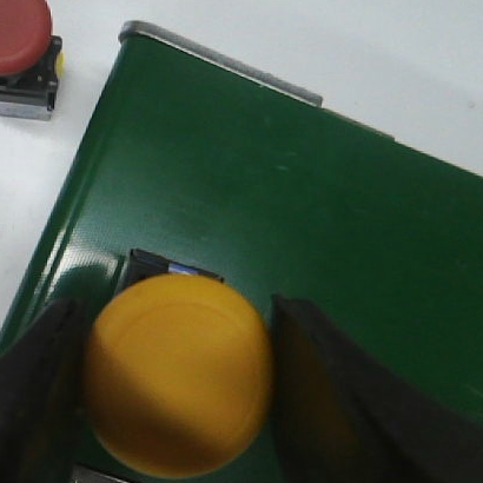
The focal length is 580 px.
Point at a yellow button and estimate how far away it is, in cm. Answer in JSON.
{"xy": [179, 358], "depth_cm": 11.0}
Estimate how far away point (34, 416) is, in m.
0.083
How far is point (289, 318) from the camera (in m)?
0.112
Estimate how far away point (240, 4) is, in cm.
29.6
